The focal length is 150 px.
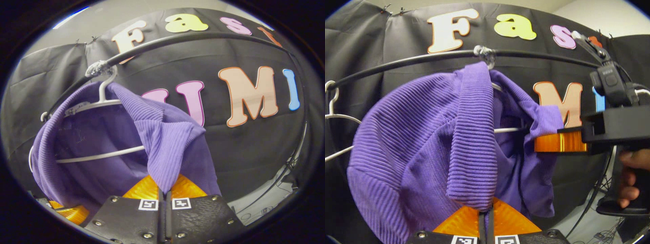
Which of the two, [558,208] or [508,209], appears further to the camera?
[558,208]

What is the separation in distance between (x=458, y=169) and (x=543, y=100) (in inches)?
23.09

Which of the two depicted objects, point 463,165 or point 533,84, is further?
point 533,84

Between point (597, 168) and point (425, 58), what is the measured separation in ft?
3.65

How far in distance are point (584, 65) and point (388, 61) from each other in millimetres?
762

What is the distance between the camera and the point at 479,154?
110mm

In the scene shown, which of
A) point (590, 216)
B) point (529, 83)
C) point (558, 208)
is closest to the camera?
point (529, 83)

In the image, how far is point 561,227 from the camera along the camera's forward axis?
79.7 centimetres

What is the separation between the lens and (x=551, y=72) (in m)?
0.61

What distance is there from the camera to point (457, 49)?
56.3cm

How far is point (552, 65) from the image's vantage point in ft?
2.00

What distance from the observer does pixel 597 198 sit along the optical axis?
101.5 cm

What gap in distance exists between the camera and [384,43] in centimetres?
47.5

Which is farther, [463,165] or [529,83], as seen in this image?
[529,83]

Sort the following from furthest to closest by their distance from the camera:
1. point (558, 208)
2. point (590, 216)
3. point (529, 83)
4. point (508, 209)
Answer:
point (590, 216) > point (558, 208) > point (529, 83) > point (508, 209)

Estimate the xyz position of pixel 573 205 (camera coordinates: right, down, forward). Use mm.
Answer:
(627, 668, 727)

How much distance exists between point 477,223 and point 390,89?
2.090 feet

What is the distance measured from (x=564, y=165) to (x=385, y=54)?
110.5 centimetres

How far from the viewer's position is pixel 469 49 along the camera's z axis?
0.57 m

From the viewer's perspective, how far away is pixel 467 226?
0.07 metres

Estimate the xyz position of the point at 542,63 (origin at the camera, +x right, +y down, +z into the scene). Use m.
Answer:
(0.261, -0.324, 0.603)

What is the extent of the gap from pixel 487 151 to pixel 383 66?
25.6 cm

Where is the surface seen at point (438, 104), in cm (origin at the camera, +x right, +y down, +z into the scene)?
(-5.6, -2.4, 16.0)
